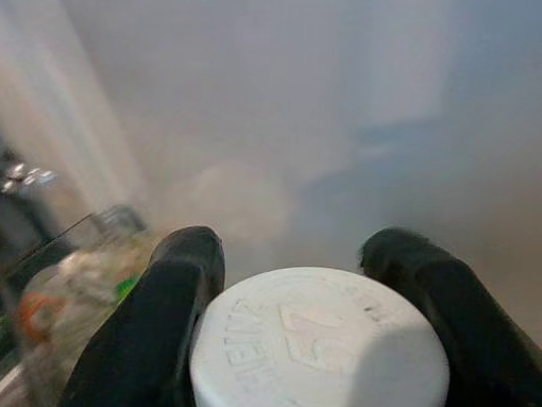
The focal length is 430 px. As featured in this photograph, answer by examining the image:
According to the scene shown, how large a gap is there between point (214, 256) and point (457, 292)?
4.6 cm

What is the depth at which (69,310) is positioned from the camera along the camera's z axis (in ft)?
0.990

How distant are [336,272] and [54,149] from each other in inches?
15.43

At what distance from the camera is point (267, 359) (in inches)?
2.37

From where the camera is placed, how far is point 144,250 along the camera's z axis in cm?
32.2

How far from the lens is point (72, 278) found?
1.043 feet

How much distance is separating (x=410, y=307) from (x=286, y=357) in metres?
0.023

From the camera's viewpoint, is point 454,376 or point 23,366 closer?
point 454,376

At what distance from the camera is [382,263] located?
0.089 m

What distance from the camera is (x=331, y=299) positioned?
0.234 feet

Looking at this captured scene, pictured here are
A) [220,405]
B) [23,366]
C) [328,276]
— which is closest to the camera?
[220,405]

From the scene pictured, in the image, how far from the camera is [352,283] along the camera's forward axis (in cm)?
7.5

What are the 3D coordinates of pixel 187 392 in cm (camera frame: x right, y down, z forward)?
(-1.2, 2.6, 5.8)

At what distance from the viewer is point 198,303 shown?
69 mm

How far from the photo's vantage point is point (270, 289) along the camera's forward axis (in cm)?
7.3

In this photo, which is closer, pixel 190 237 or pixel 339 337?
pixel 339 337

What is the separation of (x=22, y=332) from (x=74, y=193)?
17.0 cm

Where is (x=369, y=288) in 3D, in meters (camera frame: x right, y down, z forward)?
(0.017, 0.015, 0.073)

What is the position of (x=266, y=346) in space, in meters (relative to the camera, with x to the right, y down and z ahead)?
(-0.001, 0.021, 0.062)

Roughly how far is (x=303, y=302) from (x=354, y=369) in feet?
0.048

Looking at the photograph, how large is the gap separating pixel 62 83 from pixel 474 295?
1.025 feet

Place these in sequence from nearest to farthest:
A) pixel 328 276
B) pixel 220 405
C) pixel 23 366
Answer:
pixel 220 405, pixel 328 276, pixel 23 366
